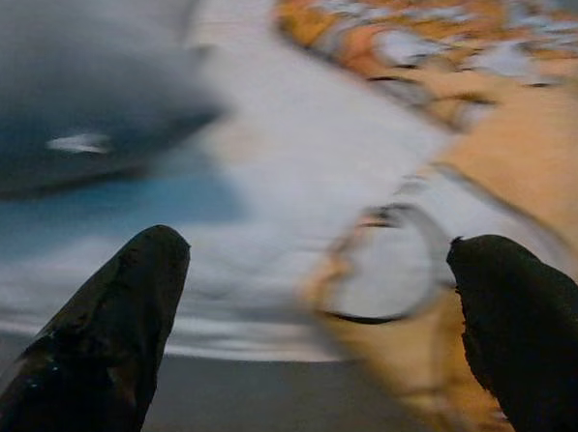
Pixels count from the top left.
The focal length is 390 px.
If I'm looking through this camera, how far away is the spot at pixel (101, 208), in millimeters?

Approximately 331 millimeters.

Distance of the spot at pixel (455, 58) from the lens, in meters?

Approximately 0.518 meters.

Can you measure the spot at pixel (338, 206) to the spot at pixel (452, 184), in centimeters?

Approximately 10.4 centimeters.

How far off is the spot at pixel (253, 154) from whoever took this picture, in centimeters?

Approximately 40.3 centimeters.

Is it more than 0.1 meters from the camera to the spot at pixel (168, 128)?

Yes.

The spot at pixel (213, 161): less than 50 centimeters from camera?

Yes.

